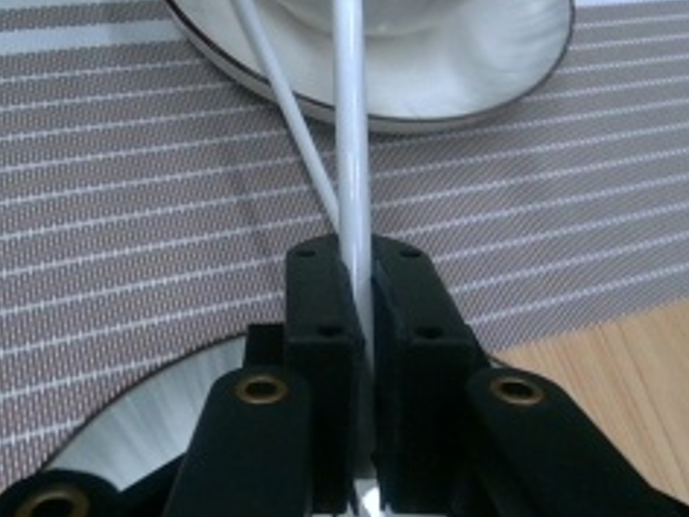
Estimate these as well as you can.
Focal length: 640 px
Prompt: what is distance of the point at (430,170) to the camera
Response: Approx. 9.9 inches

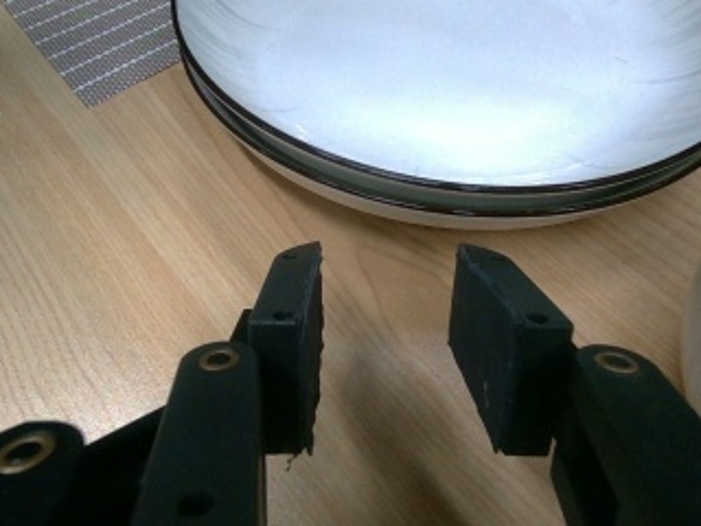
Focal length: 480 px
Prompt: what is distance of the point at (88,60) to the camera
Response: Approx. 7.4 inches

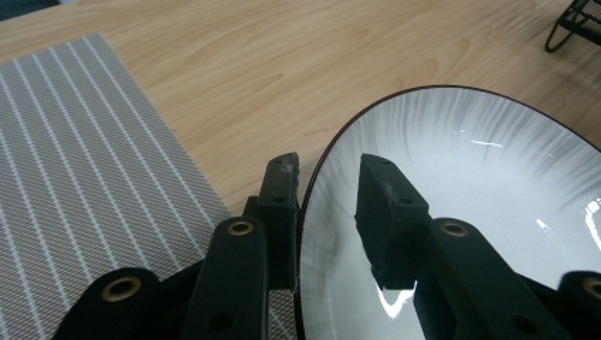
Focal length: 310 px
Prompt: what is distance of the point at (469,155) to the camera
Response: Approx. 6.5 inches

